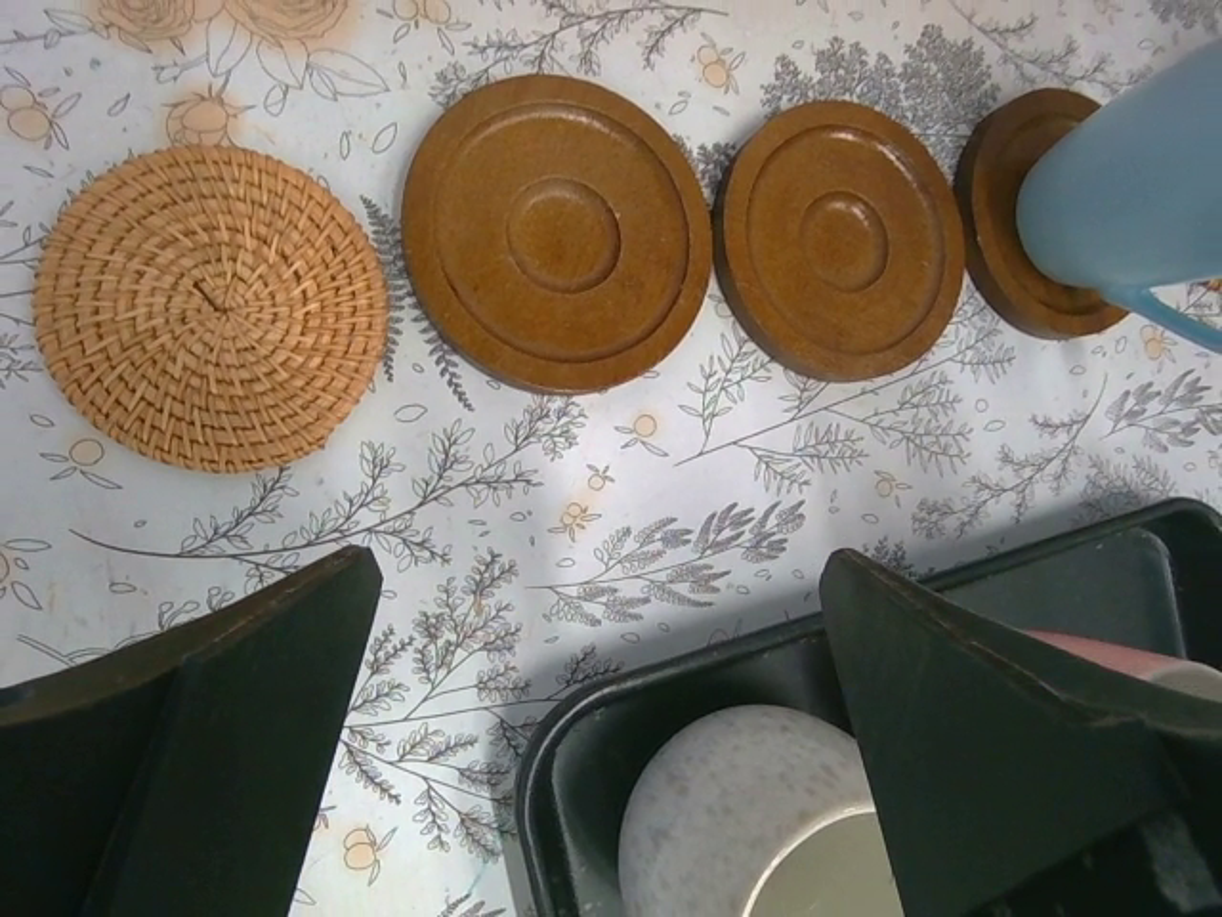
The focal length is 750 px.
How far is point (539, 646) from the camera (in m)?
0.259
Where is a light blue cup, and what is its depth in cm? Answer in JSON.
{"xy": [1121, 201], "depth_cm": 26.9}
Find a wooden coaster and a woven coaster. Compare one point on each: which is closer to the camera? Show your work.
Wooden coaster: at (558, 247), depth ≈ 25.8 cm
Woven coaster: at (210, 291), depth ≈ 22.3 cm
Compare the depths: 22.3 < 25.8
Closer to the camera: woven coaster
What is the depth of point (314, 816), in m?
0.119
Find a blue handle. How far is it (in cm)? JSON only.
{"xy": [1138, 300], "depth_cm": 29.8}
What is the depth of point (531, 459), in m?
0.259
